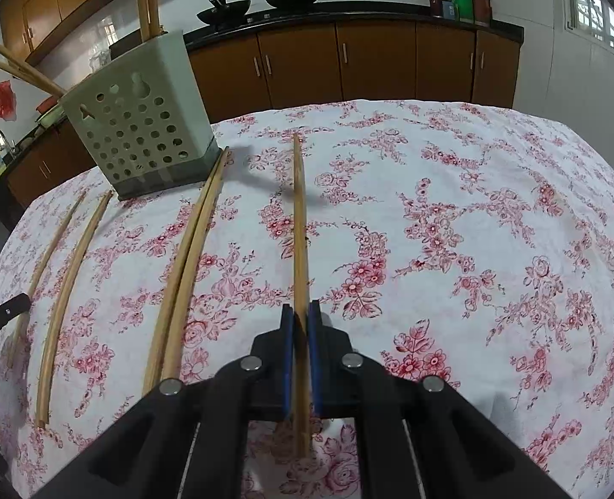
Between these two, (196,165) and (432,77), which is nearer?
(196,165)

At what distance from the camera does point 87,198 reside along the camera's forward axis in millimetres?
269

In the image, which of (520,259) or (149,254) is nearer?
(520,259)

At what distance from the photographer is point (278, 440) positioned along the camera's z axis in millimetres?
93

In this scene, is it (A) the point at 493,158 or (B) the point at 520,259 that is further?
(A) the point at 493,158

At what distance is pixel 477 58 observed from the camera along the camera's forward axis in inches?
36.82

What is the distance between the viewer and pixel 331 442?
91mm

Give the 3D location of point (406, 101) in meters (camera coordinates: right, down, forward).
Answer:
(0.143, -0.211, 0.313)

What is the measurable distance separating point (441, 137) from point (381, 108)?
9.6 centimetres

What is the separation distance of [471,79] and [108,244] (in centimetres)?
172.7

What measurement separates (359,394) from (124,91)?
25.3 cm

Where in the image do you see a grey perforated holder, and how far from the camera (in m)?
(140, 127), 0.179 m

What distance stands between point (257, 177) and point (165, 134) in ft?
0.310

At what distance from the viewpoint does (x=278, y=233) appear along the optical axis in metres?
0.172

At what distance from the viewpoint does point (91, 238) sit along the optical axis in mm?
207

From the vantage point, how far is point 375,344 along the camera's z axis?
117 mm

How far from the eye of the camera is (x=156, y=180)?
228mm

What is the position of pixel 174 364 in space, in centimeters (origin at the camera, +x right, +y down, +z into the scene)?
(-7.1, 6.2, 11.8)
